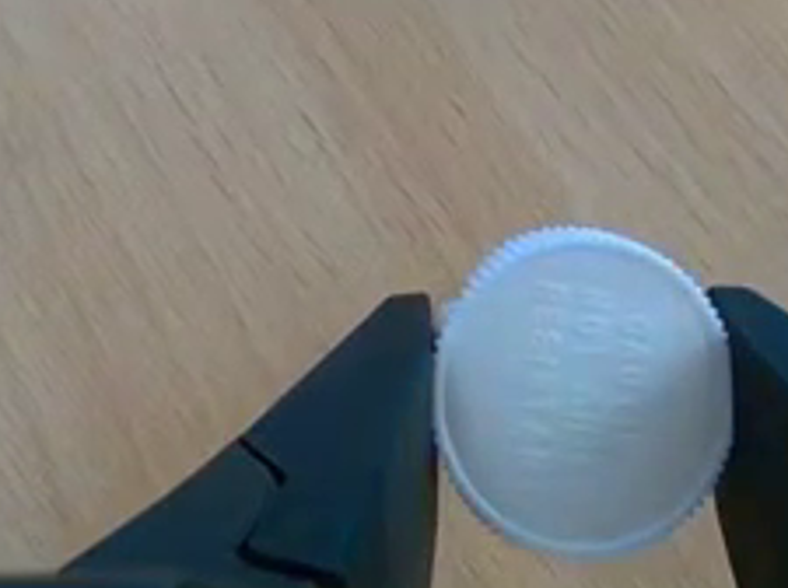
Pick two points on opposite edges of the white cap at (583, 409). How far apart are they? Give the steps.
Physical size ≈ 2.6 cm
Endpoints: (583, 229), (583, 554)
Size in pixels = 554 - 229 = 325 px
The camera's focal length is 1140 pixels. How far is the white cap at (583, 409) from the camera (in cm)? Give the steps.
Distance = focal length * physical size / size in pixels = 1140 * 2.6 / 325 = 9.1 cm
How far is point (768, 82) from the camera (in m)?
0.168
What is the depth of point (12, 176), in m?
0.152
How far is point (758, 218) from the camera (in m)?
0.163
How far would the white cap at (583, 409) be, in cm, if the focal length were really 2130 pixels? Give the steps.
Distance = focal length * physical size / size in pixels = 2130 * 2.6 / 325 = 17.0 cm
